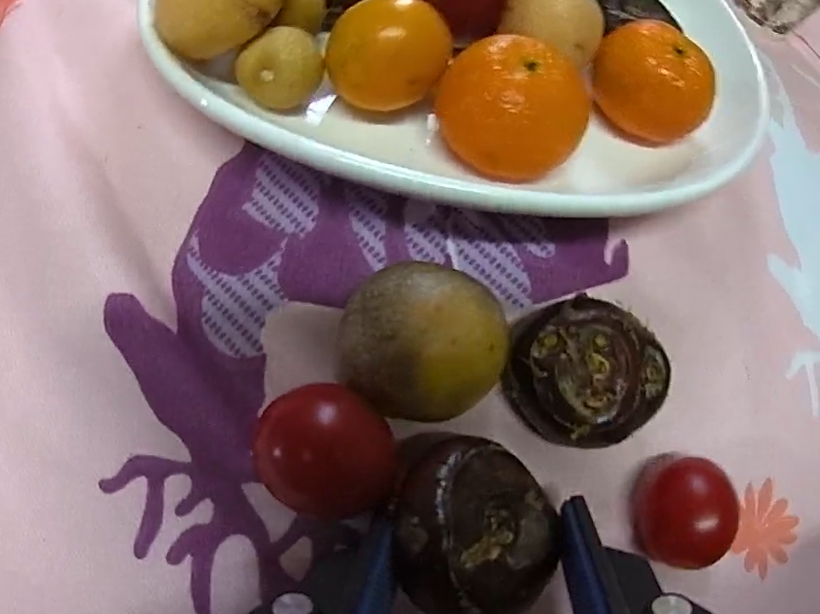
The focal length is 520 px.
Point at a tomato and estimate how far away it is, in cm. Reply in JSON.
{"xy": [321, 447], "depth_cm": 10.4}
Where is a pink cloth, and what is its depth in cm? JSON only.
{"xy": [62, 290], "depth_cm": 11.4}
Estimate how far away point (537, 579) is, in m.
0.106
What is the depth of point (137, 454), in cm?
11.3
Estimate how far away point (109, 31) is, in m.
0.137
